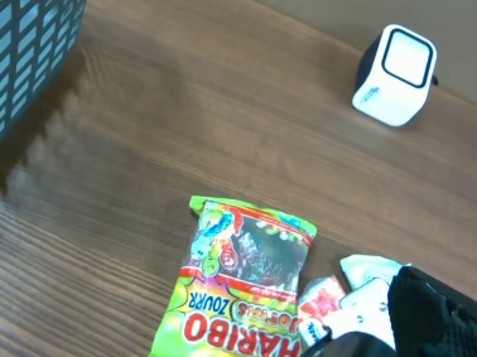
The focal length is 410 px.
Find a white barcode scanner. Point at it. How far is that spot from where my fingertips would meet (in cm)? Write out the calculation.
Where the fingertips would meet: at (184, 290), depth ≈ 9.5 cm
White barcode scanner: at (398, 61), depth ≈ 58.3 cm
Ahead = object depth - fingertip depth = 58.3 - 9.5 = 48.8 cm
Right of the fingertips ≈ 30.1 cm
Down from the fingertips ≈ -15.5 cm
Straight-line distance = √(ahead² + right² + down²) = √(48.8² + 30.1² + (-15.5)²) = 59.4 cm
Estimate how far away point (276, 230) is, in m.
0.404
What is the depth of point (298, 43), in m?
0.663
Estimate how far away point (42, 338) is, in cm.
33.4
